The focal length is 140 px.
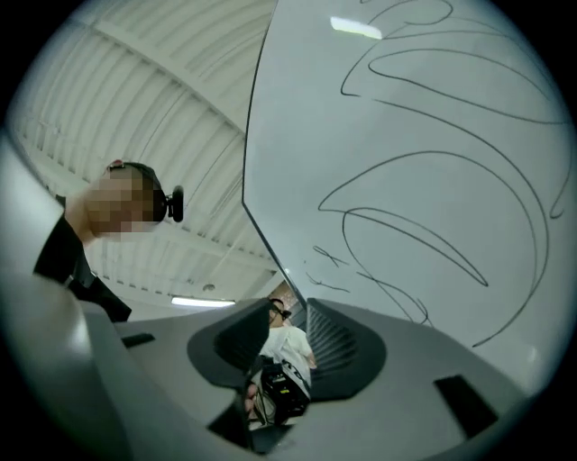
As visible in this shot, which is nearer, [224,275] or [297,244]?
[297,244]

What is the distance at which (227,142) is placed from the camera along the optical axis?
132.4 centimetres

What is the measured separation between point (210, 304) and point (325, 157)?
279.9cm

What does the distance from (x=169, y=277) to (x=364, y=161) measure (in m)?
2.891

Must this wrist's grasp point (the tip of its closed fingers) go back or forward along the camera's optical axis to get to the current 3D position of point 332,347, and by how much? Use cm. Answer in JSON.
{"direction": "back", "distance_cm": 3.7}

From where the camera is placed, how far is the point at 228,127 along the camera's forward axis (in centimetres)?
122.9

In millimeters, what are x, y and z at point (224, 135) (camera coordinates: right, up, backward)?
(-704, 1052, -1259)

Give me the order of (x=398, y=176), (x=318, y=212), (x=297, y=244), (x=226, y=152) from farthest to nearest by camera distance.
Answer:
(x=226, y=152) → (x=297, y=244) → (x=318, y=212) → (x=398, y=176)

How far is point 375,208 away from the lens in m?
0.116

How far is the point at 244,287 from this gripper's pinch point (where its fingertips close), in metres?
3.362

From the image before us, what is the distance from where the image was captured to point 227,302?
7.508 feet

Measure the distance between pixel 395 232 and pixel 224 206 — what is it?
1935mm

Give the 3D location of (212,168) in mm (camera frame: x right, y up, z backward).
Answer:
(-883, 718, -1408)

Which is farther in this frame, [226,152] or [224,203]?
[224,203]

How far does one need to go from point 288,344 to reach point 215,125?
201.6cm

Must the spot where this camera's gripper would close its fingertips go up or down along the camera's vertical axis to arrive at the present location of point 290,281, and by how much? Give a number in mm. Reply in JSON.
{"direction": "down", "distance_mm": 60}

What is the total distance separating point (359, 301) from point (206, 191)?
1.852 m

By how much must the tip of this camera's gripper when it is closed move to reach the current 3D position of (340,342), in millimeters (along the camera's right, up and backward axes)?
(39, -15, 43)

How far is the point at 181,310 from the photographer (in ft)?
7.098

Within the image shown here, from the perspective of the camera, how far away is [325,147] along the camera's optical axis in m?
0.153

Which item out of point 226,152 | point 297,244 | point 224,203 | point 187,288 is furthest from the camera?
point 187,288

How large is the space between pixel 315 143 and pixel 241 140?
1.636 metres

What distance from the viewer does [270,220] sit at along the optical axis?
331 mm

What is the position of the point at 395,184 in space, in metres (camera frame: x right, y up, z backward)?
(0.093, 0.039, -0.096)

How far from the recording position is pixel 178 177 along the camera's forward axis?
4.127 ft

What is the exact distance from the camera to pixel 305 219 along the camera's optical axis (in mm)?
213
